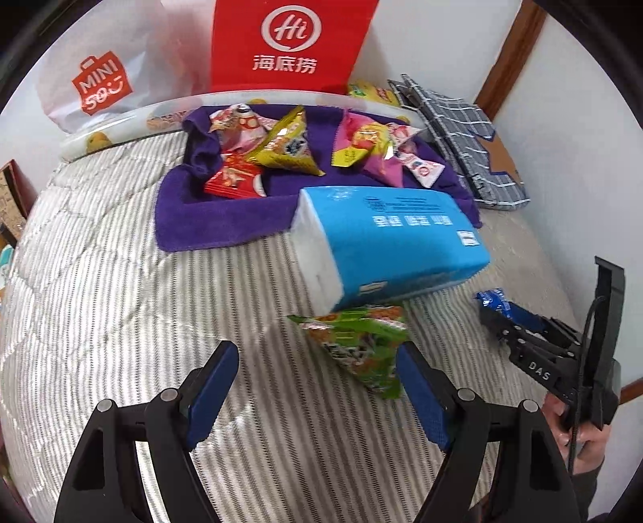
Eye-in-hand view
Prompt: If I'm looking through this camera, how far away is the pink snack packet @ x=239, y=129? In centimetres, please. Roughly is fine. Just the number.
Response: 22

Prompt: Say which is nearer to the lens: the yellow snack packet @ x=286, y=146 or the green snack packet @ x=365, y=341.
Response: green snack packet

